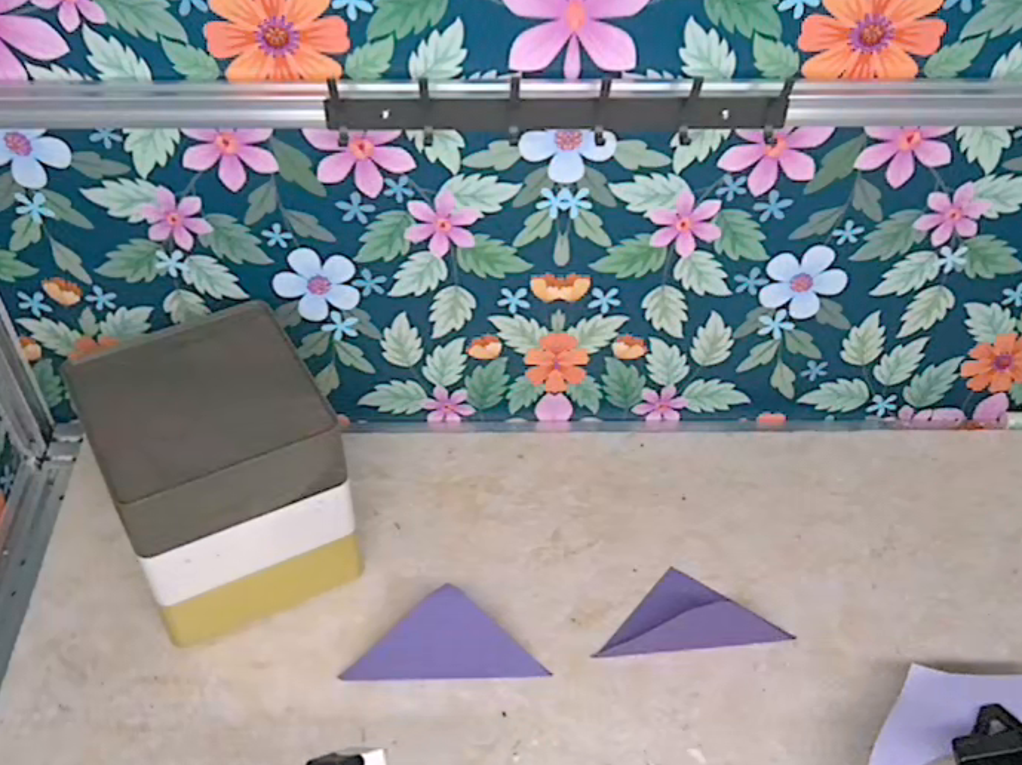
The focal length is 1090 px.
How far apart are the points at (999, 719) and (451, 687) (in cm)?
46.7
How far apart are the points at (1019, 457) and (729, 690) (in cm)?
47.9
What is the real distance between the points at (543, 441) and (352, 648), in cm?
34.0
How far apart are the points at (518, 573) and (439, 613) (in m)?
0.121
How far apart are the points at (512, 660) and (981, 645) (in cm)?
45.7
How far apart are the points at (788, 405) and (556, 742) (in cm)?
50.9
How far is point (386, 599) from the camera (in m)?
1.077
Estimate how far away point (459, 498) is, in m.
1.172
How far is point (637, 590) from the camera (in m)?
1.092
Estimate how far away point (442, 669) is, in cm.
102.2
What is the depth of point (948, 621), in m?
1.073
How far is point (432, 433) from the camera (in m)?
1.256
